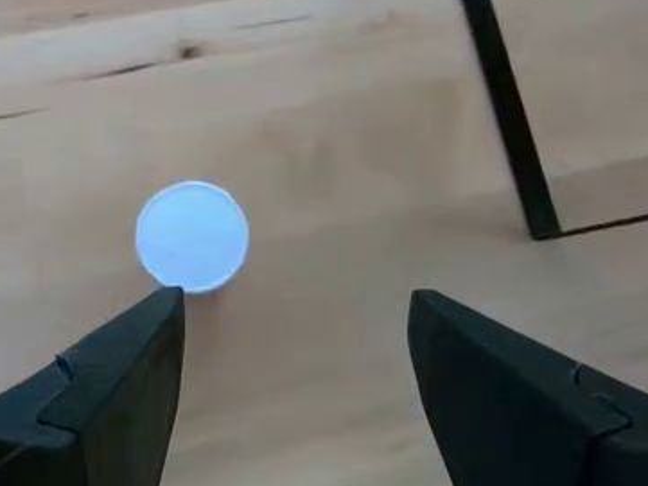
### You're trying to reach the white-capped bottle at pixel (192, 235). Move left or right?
left

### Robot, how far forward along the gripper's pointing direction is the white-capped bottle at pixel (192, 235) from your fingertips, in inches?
1.4

